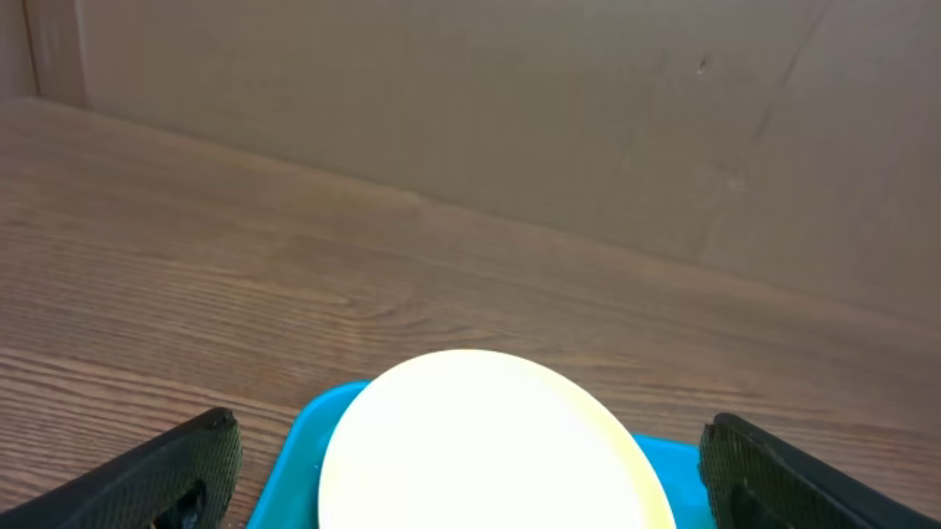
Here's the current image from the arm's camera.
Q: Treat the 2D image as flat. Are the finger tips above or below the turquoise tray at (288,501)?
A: Above
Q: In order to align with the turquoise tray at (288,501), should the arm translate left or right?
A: Left
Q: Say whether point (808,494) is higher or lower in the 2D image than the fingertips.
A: Lower
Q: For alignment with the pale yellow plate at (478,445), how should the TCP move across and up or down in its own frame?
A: Right by 0.4 centimeters and down by 15.3 centimeters
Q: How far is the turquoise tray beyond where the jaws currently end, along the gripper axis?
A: Approximately 8.9 centimeters
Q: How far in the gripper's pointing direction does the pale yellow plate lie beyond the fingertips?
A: Approximately 14.1 centimeters
